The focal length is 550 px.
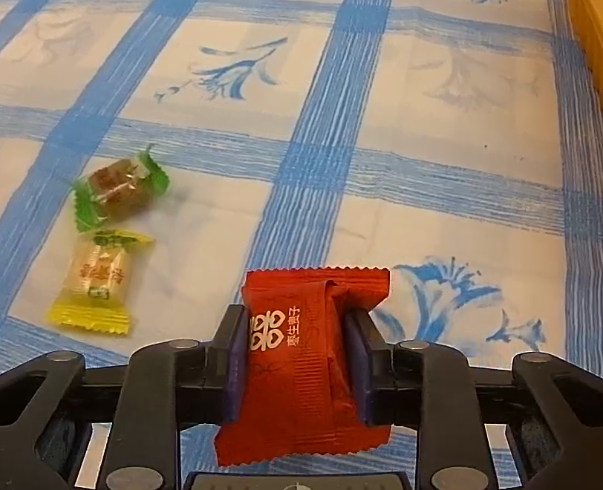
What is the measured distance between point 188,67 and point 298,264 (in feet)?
0.441

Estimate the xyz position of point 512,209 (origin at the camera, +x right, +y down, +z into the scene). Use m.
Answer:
(0.086, -0.013, 0.216)

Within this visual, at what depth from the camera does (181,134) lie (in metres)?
0.250

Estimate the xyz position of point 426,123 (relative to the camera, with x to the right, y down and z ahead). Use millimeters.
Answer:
(57, -54, 244)

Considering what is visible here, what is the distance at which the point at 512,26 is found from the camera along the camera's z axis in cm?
28.0

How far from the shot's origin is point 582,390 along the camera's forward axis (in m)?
0.078

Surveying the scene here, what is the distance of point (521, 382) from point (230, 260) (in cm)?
14.5

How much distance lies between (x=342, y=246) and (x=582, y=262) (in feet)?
0.316

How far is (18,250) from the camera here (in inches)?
8.70

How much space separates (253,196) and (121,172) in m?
0.056

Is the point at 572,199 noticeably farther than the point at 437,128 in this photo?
No

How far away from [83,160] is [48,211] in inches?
1.22

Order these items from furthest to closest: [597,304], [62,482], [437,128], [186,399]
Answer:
[437,128] → [597,304] → [186,399] → [62,482]

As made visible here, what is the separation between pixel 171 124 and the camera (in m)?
0.255

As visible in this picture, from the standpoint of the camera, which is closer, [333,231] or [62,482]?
[62,482]

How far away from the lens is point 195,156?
243 mm

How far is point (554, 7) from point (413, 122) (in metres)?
0.141

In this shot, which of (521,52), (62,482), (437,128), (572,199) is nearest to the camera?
(62,482)

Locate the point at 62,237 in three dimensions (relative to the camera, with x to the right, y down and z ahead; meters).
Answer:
(-0.102, -0.001, 0.224)

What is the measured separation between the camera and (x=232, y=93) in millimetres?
263

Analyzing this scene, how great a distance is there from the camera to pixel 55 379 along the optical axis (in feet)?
0.266

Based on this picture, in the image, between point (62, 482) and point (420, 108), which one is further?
point (420, 108)

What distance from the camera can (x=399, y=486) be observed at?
0.195 ft
